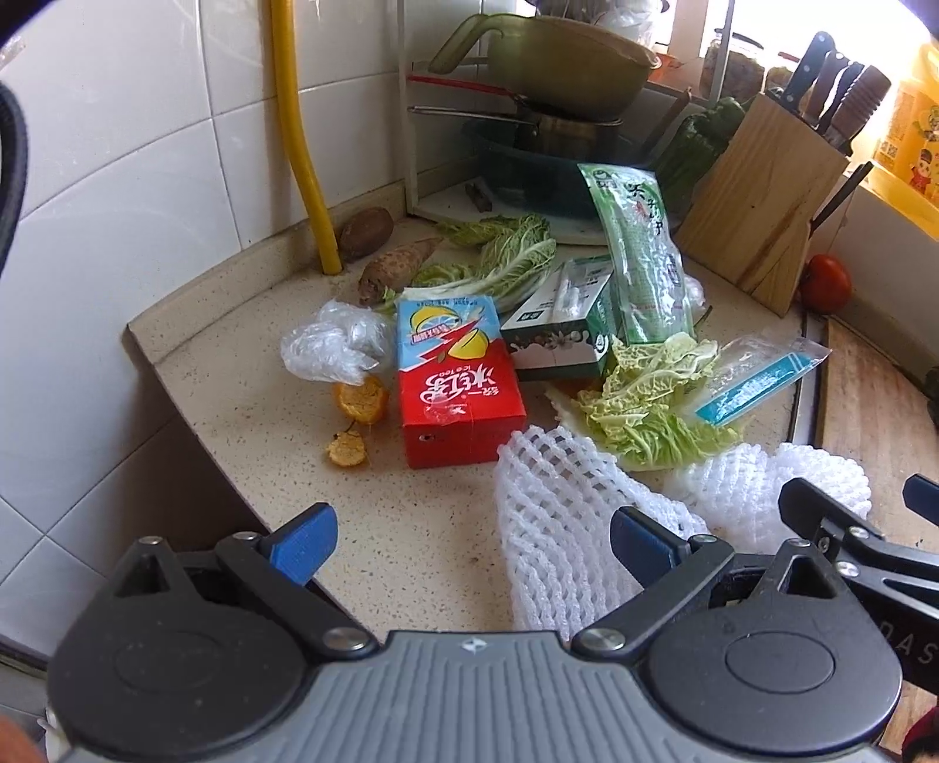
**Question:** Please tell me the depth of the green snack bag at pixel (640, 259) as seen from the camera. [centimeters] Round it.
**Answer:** It's roughly 27 centimeters from the lens.

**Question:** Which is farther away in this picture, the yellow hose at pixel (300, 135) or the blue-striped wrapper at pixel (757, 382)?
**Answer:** I'd go with the yellow hose.

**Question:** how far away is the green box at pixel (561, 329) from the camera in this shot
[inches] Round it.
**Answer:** It's about 9 inches away.

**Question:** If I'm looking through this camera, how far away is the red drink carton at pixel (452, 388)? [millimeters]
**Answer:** Its depth is about 238 millimeters.

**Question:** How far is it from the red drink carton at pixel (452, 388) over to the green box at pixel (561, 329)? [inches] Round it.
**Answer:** roughly 3 inches

